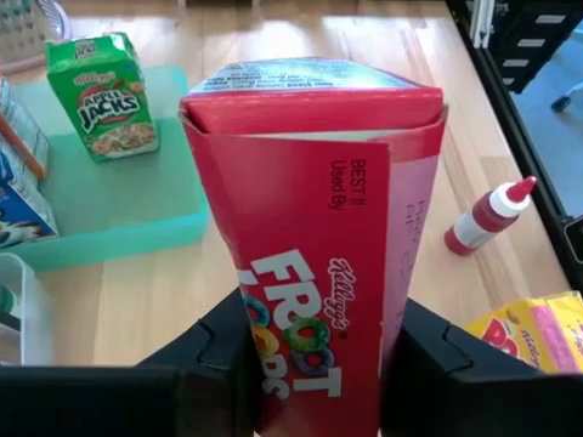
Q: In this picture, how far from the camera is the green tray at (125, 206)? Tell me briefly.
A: The green tray at (125, 206) appears at a camera distance of 15.8 in.
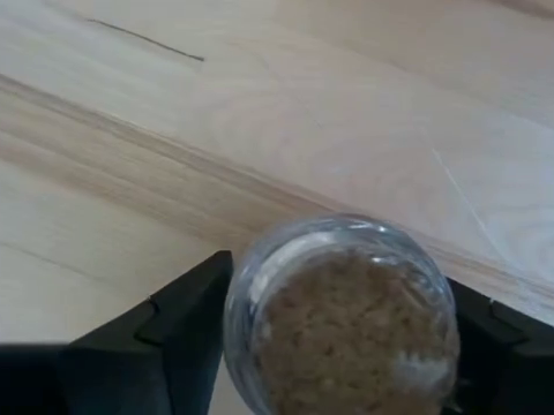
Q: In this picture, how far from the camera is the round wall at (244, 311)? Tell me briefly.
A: The round wall at (244, 311) appears at a camera distance of 2.9 in.
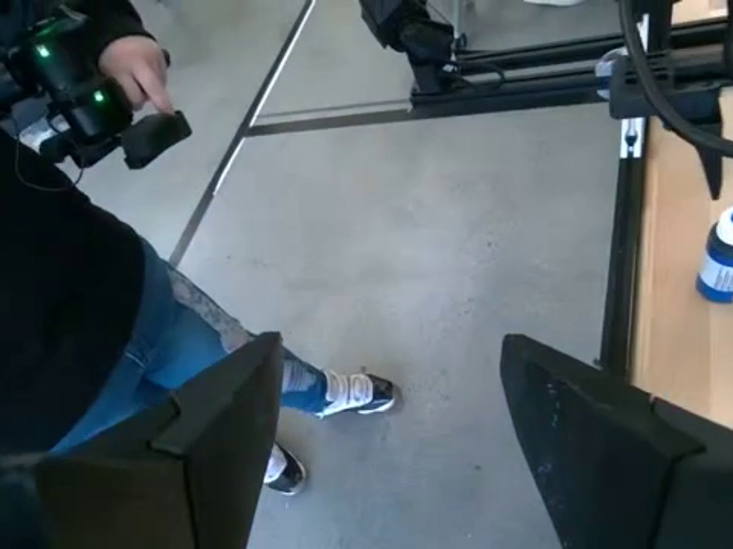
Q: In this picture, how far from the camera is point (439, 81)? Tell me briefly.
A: Point (439, 81) appears at a camera distance of 25.6 in.
